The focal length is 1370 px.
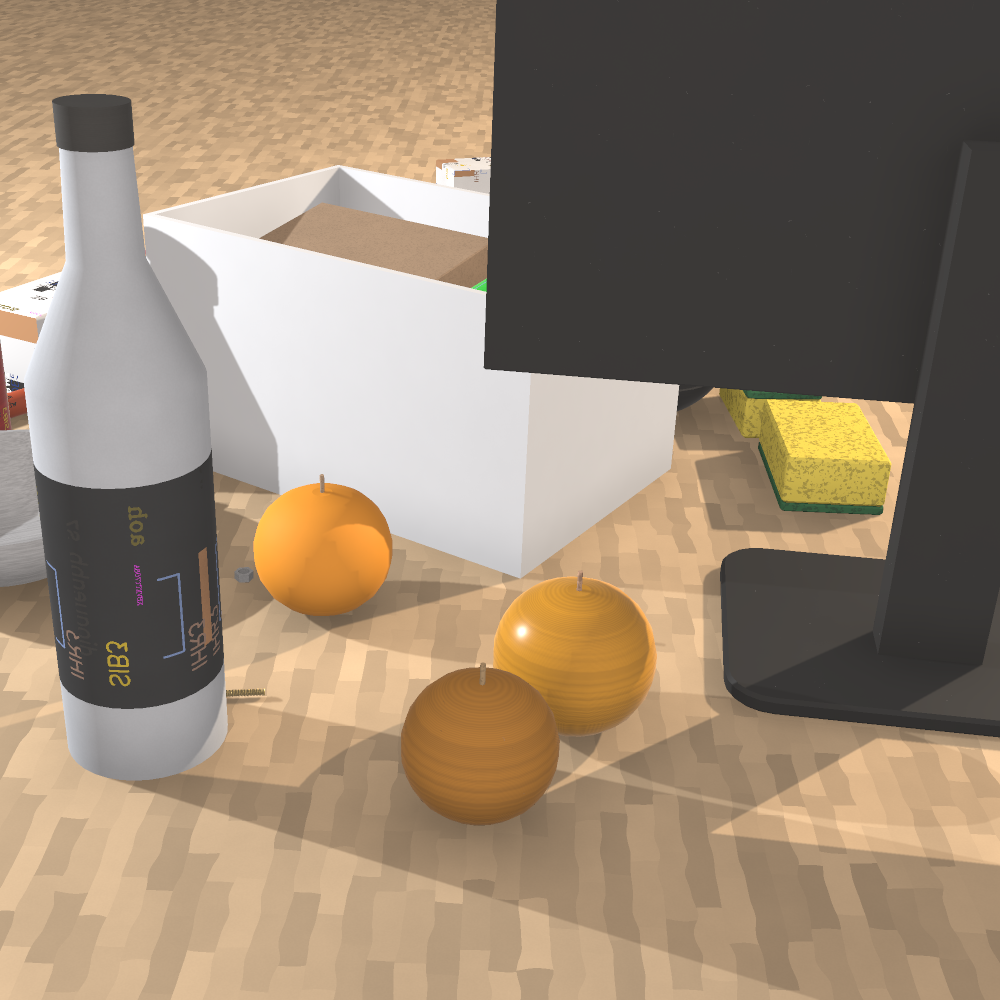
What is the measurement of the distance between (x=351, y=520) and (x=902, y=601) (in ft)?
0.975

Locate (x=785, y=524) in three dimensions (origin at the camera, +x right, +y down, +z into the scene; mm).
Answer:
(188, 16, 902)

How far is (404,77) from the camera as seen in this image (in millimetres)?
2472

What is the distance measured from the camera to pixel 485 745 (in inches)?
22.87

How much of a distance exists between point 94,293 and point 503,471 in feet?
1.003

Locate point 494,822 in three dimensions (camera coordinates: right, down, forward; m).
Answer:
(-0.002, 0.141, 0.599)

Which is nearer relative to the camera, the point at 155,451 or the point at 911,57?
the point at 155,451

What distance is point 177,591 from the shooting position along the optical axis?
0.603m

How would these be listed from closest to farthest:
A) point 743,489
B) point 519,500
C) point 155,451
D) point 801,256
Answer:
1. point 155,451
2. point 801,256
3. point 519,500
4. point 743,489

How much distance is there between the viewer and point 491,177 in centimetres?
68.3

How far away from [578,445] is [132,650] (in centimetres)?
33.1

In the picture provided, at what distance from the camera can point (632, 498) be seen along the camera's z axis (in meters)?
0.928

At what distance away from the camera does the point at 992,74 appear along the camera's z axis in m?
0.633

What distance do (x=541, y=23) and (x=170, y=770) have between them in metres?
0.392

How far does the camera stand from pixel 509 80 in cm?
66.2

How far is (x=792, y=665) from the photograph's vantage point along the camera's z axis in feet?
2.389

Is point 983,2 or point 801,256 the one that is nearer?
point 983,2
